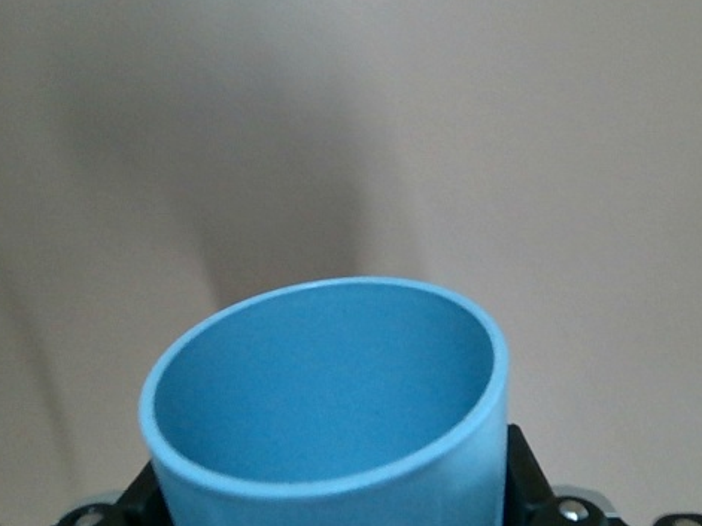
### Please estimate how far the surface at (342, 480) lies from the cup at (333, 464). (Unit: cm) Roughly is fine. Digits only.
7

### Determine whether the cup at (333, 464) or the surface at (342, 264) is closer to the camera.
cup at (333, 464)

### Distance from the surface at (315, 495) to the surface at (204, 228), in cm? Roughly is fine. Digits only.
20

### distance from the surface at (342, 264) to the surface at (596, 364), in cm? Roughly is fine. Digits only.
14

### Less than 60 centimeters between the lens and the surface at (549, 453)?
yes

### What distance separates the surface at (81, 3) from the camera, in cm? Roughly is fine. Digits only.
27

